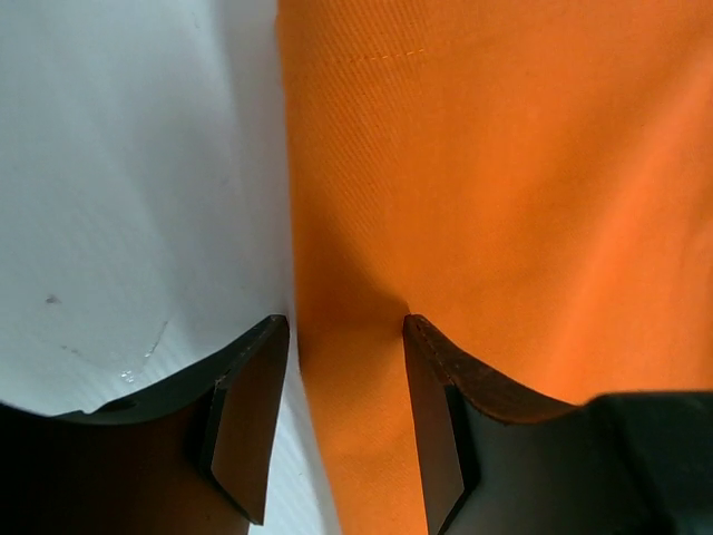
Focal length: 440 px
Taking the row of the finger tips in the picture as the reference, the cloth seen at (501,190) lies above it.
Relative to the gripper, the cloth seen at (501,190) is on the right.
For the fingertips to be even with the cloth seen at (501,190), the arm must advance 1.5 inches.
